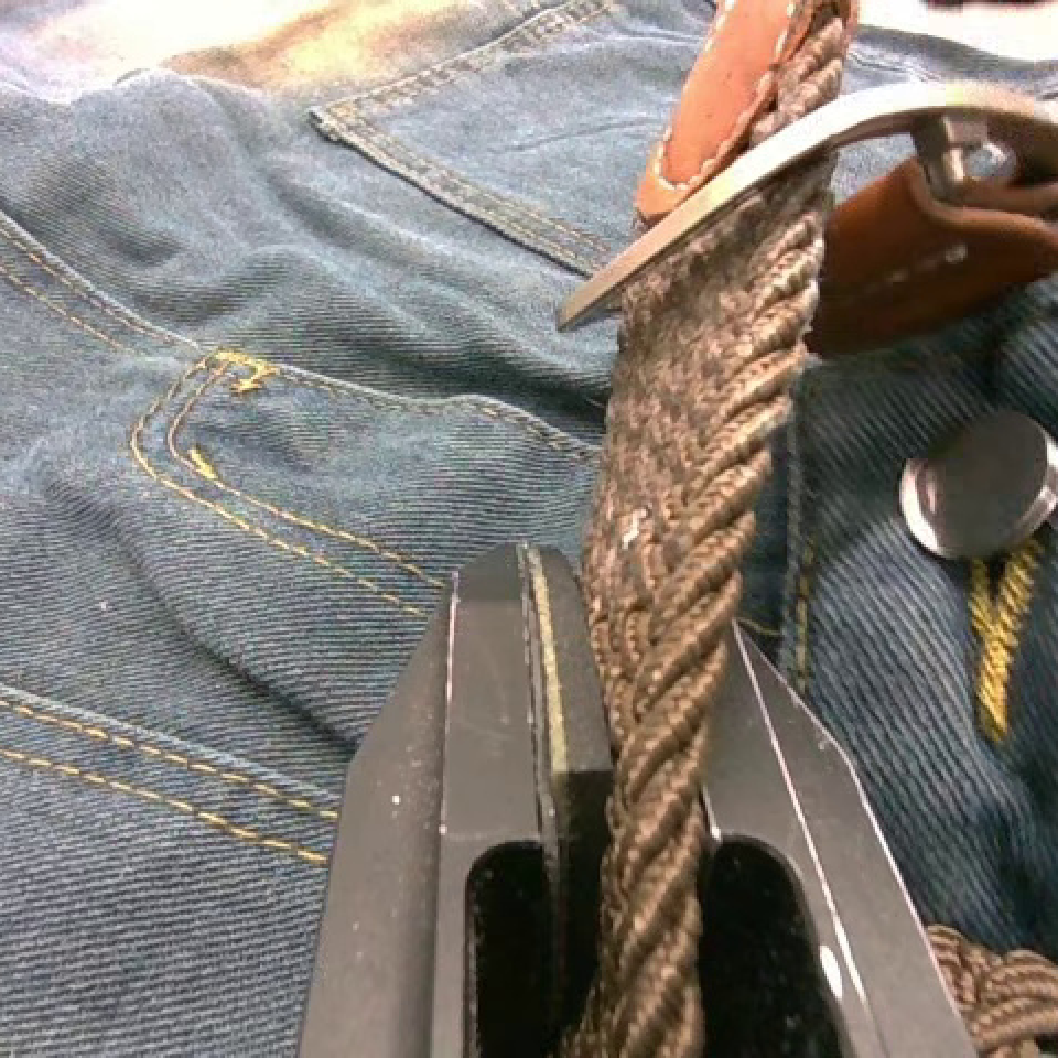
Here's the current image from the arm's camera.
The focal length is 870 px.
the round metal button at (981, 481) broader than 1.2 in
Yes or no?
no

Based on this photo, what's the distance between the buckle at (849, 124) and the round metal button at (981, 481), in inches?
1.5 in

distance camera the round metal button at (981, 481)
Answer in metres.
0.086 m

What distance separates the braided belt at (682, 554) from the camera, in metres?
0.063 m

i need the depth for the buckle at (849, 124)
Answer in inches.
2.6 in

